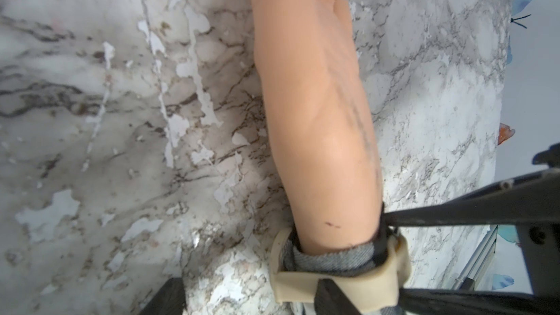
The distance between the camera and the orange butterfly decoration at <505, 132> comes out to four hundred sixty-three millimetres.
